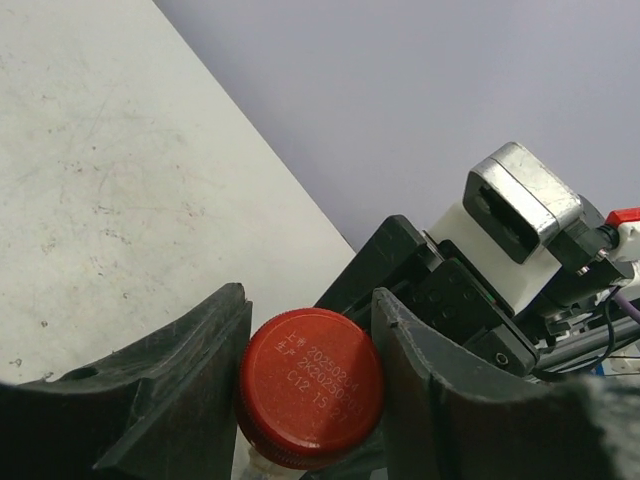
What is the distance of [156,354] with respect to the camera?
0.279 ft

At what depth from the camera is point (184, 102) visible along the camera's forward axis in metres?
0.656

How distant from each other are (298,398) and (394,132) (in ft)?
2.211

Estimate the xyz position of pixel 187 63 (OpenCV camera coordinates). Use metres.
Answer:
(-0.218, -0.291, 0.715)

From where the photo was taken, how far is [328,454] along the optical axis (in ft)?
0.325

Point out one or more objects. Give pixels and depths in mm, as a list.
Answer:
- red cap (310, 388): 106 mm

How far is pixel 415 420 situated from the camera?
7.6 cm

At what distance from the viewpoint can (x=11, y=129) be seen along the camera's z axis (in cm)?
43.4

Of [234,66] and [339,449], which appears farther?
[234,66]

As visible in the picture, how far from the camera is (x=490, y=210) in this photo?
192 mm

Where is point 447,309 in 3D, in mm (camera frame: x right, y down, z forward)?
(61, 33, 207)

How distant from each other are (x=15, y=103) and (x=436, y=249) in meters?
0.468

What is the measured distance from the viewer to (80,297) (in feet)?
1.296

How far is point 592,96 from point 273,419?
714 millimetres

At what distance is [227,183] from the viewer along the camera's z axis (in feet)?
2.061

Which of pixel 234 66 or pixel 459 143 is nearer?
pixel 459 143

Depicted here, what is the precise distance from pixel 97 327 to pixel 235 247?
21.2cm

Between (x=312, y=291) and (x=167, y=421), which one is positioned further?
(x=312, y=291)
